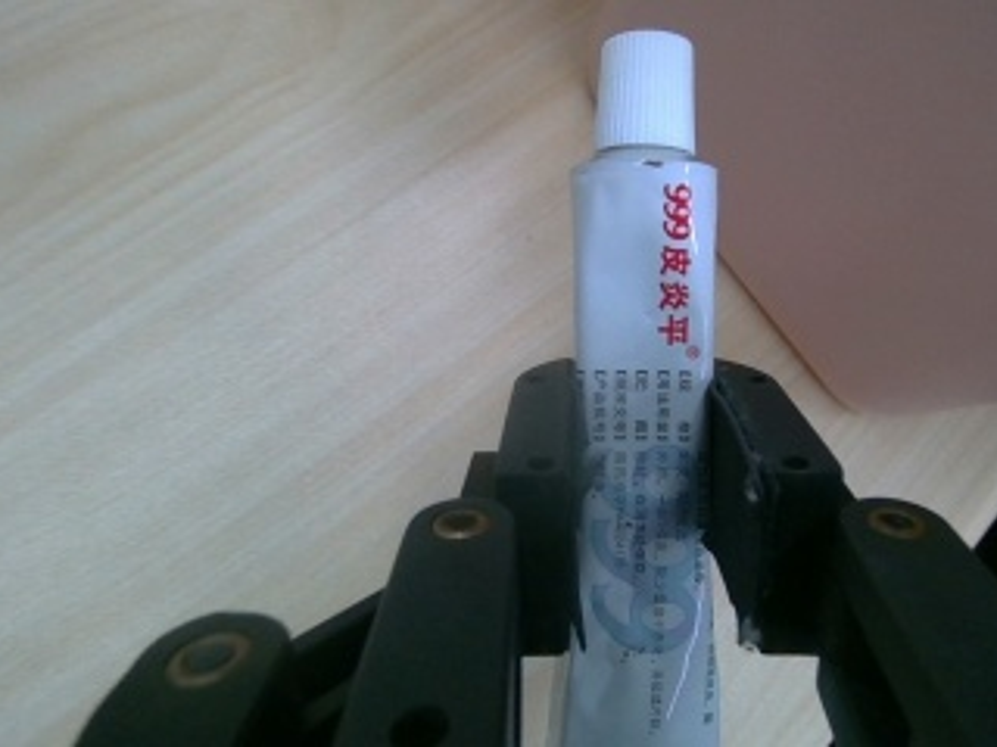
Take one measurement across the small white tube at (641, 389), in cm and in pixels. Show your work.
Actual span ≈ 1.8 cm
Opposite edges: (584, 389), (705, 389)
Span in the image = 705 - 584 = 121 px
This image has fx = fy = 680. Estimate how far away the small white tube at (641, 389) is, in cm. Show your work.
Distance = focal length × actual span / span in the image = 680 × 1.8 / 121 = 10.1 cm
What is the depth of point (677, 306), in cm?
9.6
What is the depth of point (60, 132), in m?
0.155
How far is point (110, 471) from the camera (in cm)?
14.8
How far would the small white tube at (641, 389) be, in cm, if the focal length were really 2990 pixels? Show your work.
Distance = focal length × actual span / span in the image = 2990 × 1.8 / 121 = 44.5 cm
